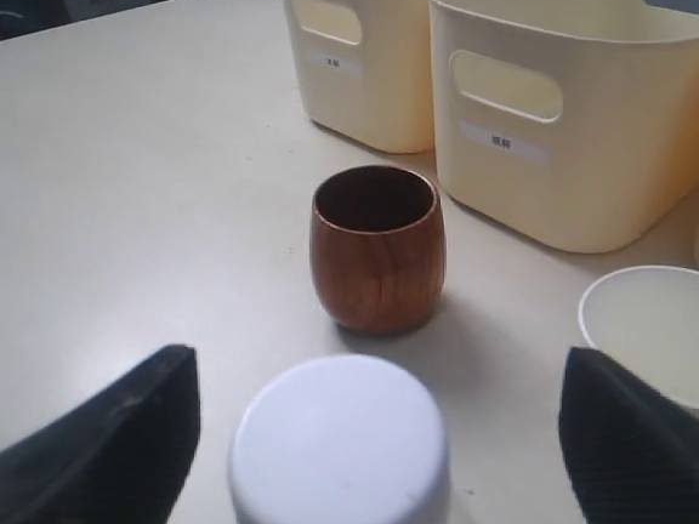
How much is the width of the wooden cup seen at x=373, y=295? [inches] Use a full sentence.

The true width of the wooden cup seen at x=373, y=295 is 2.7 in.

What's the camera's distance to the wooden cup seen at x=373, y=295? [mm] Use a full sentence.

The z-distance from the camera to the wooden cup seen at x=373, y=295 is 301 mm.

